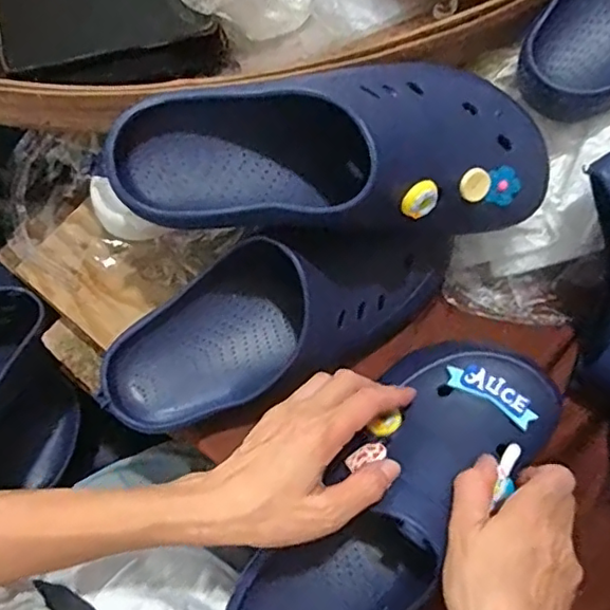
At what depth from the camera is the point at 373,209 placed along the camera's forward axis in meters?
0.423

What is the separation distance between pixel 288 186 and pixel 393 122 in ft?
0.275

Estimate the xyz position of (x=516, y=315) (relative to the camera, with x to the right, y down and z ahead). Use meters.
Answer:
(0.169, 0.008, 0.491)

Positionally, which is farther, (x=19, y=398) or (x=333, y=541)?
(x=19, y=398)

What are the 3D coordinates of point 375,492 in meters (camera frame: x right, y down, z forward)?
(0.041, 0.109, 0.359)

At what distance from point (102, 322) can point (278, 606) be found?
251 mm

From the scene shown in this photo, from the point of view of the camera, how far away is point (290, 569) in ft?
1.406

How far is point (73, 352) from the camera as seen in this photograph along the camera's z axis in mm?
521

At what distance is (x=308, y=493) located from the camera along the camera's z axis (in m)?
0.343

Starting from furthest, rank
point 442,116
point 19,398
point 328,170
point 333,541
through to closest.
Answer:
1. point 19,398
2. point 328,170
3. point 333,541
4. point 442,116

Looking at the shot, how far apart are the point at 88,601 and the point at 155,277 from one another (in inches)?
9.69

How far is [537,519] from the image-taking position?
13.61 inches

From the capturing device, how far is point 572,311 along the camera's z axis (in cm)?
50.7

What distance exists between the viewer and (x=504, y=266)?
1.639ft

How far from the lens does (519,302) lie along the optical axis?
1.643ft

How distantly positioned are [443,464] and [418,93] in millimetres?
239

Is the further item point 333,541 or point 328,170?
point 328,170

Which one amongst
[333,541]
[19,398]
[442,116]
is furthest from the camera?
[19,398]

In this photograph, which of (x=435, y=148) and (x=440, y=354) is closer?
(x=435, y=148)

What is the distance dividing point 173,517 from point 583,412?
32.4 cm

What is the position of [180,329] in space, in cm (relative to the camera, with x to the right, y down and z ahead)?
(-9.5, 1.8, 46.3)

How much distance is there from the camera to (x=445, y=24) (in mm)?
433

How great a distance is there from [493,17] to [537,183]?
0.131 metres
